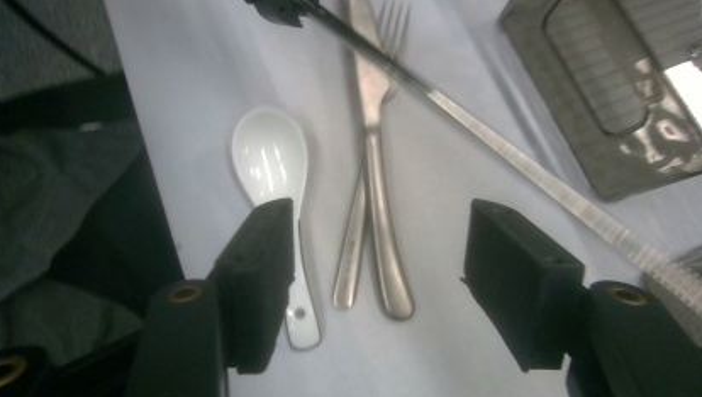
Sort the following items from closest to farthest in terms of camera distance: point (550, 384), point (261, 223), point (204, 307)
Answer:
point (204, 307), point (261, 223), point (550, 384)

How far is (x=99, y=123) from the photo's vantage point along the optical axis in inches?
12.57

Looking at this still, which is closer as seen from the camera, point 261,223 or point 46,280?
point 261,223

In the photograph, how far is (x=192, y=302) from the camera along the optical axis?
0.07m

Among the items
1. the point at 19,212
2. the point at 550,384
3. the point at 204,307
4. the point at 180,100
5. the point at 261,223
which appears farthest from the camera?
the point at 19,212

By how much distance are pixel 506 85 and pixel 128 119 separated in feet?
1.00

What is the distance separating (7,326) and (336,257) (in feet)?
0.71

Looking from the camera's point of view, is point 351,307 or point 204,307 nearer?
point 204,307

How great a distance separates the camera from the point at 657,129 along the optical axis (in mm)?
181

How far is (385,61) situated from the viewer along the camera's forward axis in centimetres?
23.3

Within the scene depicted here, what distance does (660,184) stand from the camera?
0.639 ft

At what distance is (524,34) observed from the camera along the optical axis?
0.24 metres

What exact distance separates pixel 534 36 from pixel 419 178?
0.12 meters

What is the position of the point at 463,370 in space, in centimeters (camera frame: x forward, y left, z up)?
(20.4, -6.3, -9.6)

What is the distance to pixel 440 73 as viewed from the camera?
0.823 feet

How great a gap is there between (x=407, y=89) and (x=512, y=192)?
95mm

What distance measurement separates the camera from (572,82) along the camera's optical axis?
0.22 metres

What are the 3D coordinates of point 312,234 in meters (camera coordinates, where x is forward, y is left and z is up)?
(0.217, 0.022, -0.021)

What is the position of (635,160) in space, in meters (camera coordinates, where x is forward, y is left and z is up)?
(0.199, -0.153, 0.021)

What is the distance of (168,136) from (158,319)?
0.629ft

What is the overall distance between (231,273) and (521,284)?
58 mm

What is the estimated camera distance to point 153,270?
0.25 metres

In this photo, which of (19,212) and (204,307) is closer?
(204,307)
